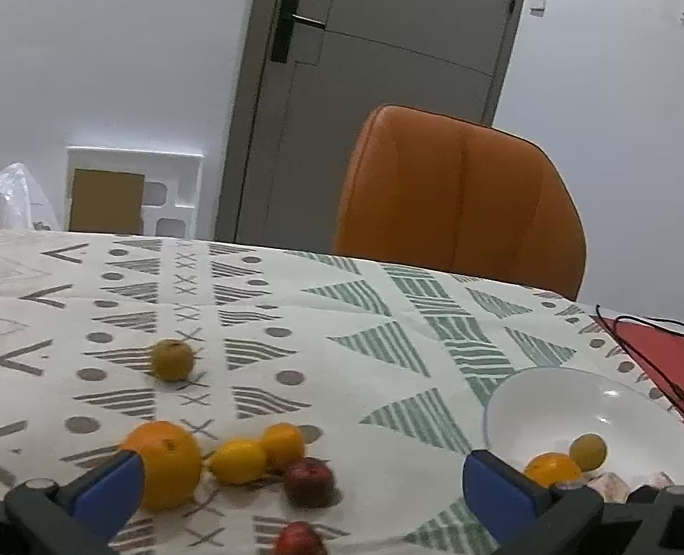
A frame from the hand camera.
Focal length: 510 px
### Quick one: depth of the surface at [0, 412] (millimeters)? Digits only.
223

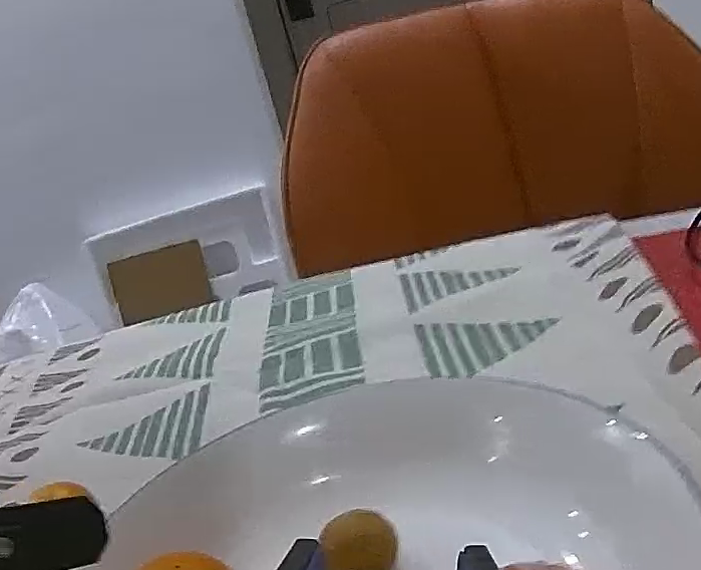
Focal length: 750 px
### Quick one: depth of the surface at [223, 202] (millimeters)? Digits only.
1699

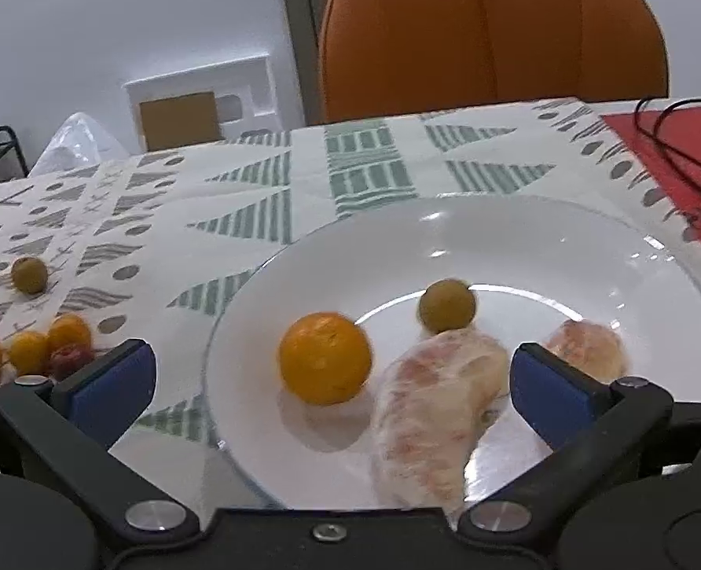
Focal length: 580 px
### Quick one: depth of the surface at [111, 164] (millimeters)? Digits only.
530

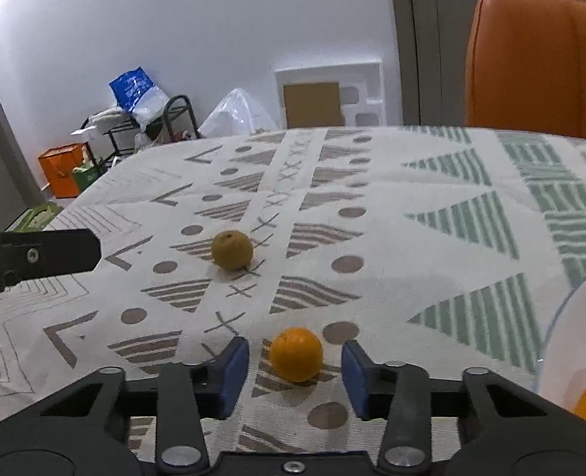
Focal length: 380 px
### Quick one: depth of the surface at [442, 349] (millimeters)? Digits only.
165

